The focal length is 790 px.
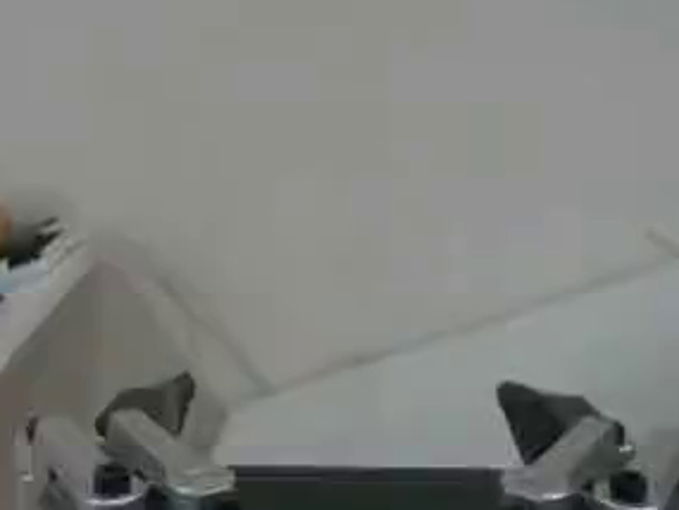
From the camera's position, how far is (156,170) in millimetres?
714

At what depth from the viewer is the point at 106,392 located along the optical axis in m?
0.79

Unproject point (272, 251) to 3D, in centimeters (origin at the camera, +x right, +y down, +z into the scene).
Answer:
(-6.2, -0.4, 73.0)

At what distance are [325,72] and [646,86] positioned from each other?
27.3 centimetres

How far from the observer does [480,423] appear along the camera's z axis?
0.61 m

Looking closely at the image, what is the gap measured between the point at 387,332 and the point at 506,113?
230 millimetres

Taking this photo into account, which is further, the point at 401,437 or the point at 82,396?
the point at 82,396

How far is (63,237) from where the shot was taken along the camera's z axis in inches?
27.96

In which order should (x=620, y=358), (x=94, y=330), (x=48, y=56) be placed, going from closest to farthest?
(x=620, y=358) < (x=48, y=56) < (x=94, y=330)

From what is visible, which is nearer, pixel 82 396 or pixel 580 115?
pixel 580 115

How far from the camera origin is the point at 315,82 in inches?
26.72

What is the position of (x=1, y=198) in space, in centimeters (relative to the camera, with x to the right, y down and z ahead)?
(-32.0, -5.3, 73.2)

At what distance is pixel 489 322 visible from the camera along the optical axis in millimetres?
734

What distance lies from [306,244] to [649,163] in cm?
30.9

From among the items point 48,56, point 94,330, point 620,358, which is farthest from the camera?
point 94,330

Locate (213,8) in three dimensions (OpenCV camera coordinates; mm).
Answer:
(-109, -213, 664)

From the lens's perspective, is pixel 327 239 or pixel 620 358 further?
pixel 327 239

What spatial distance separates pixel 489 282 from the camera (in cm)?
72.5

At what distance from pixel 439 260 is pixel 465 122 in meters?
0.13

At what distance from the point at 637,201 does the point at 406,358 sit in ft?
0.82

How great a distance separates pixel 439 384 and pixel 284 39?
0.32m

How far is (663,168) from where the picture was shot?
0.68m

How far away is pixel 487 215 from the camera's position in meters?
0.71
